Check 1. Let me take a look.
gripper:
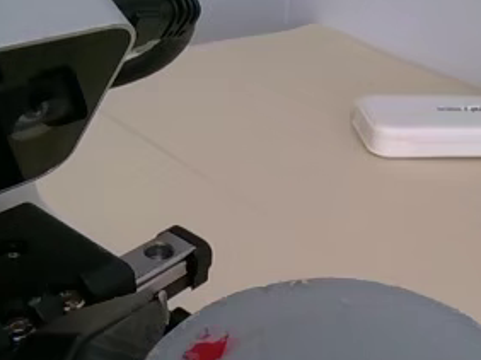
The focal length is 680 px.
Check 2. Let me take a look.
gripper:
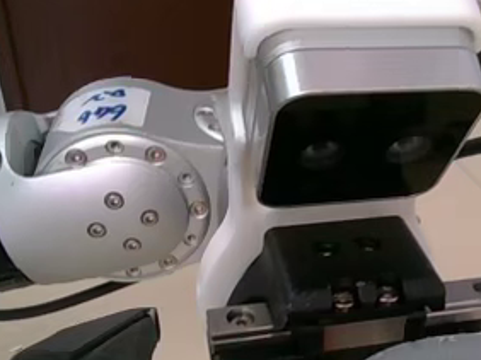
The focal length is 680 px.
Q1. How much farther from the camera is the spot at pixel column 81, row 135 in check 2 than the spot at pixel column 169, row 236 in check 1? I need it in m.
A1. 0.059 metres

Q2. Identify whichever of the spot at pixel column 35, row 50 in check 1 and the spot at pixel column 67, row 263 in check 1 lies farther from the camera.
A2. the spot at pixel column 67, row 263 in check 1

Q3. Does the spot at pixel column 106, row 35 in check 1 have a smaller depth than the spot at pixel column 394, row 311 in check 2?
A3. yes

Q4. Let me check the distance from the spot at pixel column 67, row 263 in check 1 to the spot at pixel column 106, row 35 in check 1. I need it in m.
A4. about 0.050 metres

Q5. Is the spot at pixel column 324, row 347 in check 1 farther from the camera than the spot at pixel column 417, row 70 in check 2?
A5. no

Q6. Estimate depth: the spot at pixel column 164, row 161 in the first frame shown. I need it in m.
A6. about 0.551 metres

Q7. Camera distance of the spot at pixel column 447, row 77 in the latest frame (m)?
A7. about 0.118 metres

